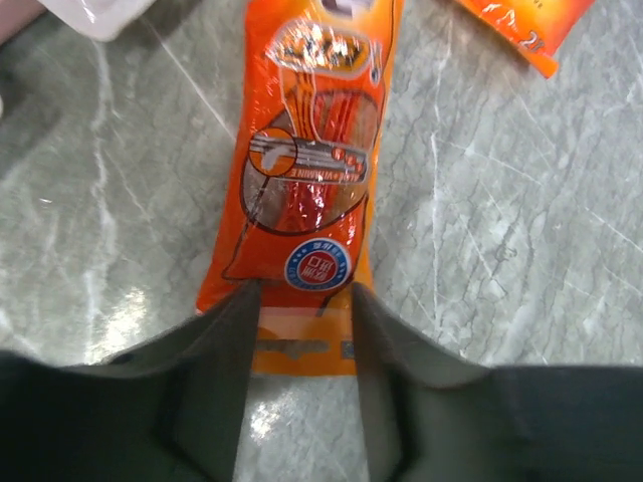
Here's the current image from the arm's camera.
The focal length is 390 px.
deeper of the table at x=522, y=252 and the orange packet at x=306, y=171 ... The table.
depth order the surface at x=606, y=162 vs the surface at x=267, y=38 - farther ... The surface at x=606, y=162.
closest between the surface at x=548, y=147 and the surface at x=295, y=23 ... The surface at x=295, y=23.
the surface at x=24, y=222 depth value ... 0.142 m.
